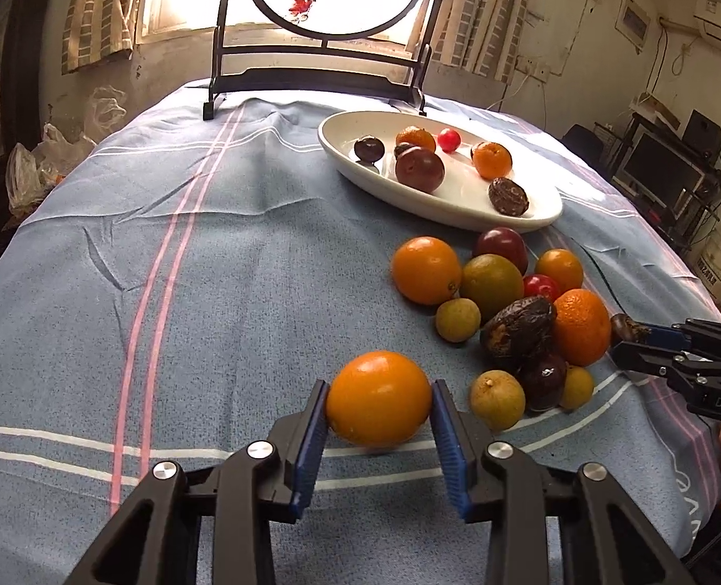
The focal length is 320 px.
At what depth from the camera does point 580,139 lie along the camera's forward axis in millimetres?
1071

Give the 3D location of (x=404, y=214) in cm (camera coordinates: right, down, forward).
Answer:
(3.4, -6.2, 24.9)

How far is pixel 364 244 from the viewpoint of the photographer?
199 mm

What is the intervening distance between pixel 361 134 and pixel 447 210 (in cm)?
19.1

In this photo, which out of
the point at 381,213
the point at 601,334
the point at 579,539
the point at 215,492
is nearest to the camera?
the point at 579,539

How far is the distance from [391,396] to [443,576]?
0.070m

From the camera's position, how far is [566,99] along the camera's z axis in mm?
1121

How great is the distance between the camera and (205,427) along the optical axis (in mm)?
112

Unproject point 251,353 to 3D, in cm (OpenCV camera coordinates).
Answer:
(-5.1, 2.7, 14.2)

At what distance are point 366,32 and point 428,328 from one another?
0.519 meters

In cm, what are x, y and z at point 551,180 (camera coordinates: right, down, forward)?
(30.8, -18.8, 43.8)

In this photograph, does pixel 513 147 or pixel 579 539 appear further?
pixel 513 147

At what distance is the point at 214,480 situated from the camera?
67mm

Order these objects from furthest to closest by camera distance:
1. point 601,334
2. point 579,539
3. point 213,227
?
point 213,227, point 601,334, point 579,539

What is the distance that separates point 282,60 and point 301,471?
1.275m

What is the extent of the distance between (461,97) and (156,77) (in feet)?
3.962

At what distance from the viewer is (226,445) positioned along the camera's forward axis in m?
0.109

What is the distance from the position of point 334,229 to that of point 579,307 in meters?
0.153

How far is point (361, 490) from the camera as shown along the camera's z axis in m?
0.104

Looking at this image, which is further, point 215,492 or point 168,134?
point 168,134

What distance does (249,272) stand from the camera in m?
0.178

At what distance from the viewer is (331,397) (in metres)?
0.109

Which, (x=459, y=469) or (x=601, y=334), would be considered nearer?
(x=459, y=469)
